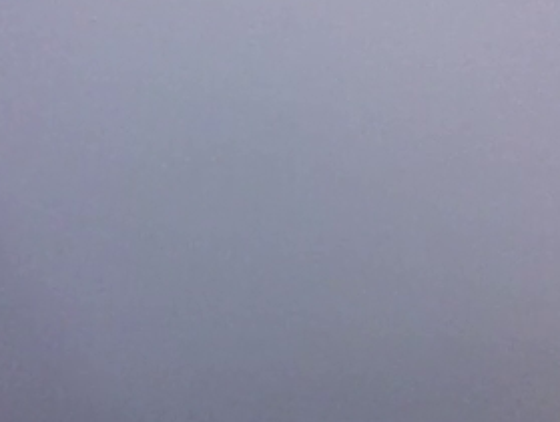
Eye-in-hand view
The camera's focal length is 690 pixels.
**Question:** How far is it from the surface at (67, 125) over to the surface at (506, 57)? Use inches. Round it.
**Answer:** 16

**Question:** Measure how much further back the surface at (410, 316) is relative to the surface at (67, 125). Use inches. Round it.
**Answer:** 4

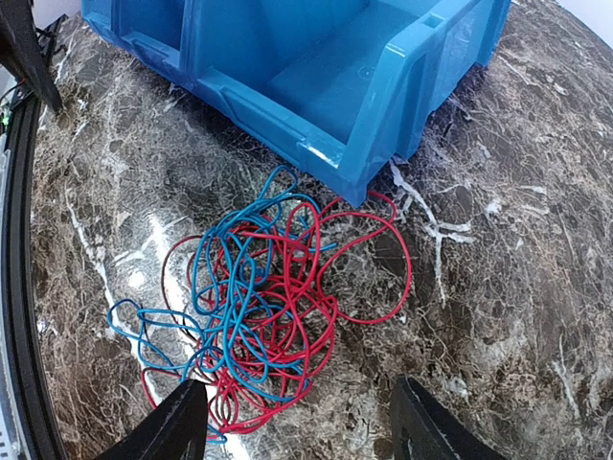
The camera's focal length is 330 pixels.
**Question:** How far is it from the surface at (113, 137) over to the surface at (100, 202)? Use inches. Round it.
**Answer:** 3

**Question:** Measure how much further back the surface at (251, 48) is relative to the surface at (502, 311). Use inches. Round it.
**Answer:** 2

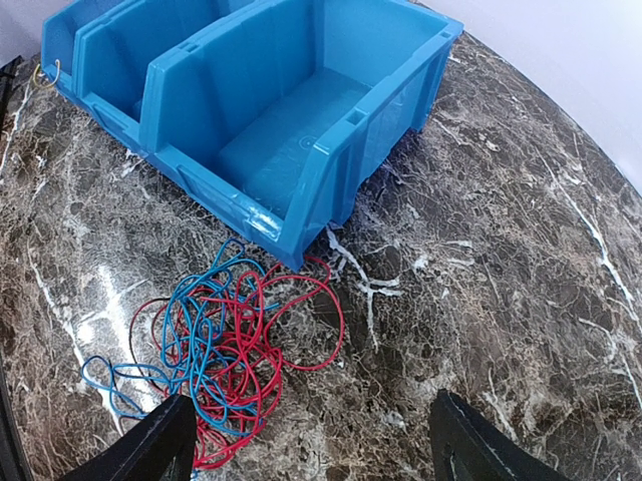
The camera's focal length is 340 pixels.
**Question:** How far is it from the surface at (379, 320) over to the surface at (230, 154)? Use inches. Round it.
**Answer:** 8

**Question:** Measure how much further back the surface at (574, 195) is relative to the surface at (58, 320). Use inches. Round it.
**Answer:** 2

